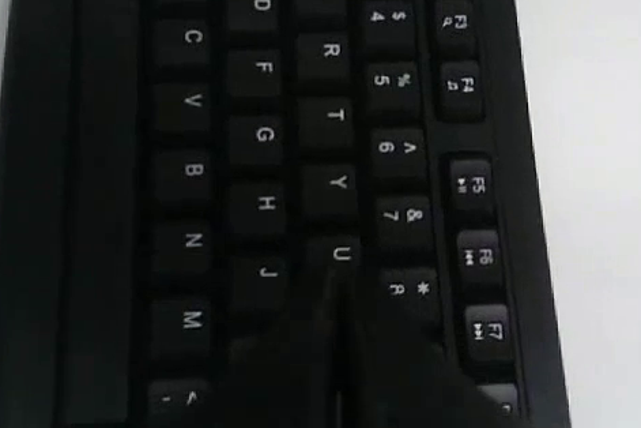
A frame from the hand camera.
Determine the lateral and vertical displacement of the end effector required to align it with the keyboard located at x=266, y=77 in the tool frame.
Shift 1.9 centimeters left and 3.2 centimeters up.
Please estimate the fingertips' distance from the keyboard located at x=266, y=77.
Around 8.6 centimeters to the keyboard located at x=266, y=77.
